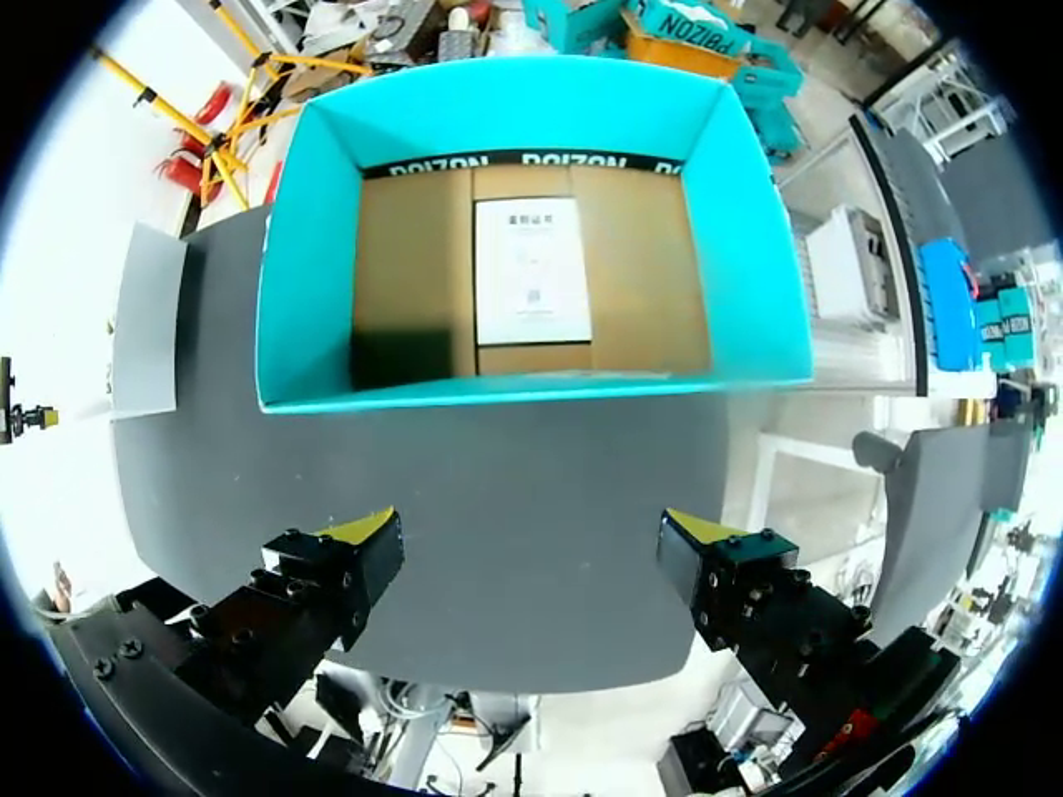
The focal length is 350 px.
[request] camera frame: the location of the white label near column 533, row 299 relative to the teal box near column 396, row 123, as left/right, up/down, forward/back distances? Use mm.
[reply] Right by 136 millimeters, down by 172 millimeters and forward by 97 millimeters
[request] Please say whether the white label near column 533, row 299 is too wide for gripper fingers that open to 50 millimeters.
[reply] Yes
